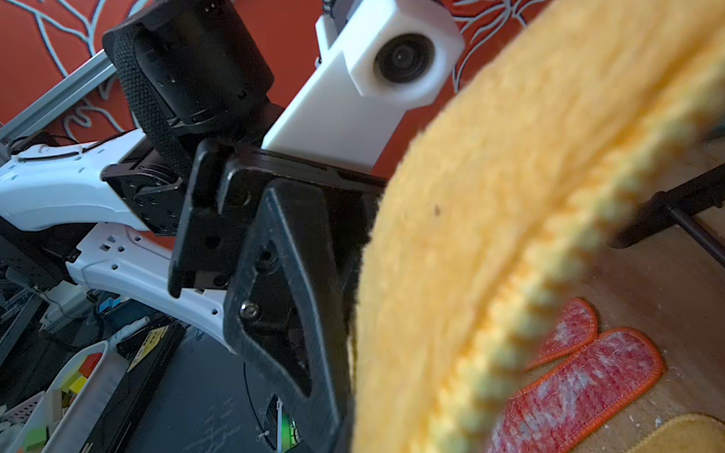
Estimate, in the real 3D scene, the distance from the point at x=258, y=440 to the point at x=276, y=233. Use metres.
0.483 m
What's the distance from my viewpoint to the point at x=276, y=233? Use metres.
0.134 m
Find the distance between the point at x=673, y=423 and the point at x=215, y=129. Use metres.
0.388 m
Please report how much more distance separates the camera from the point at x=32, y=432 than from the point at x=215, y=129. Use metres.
0.525 m
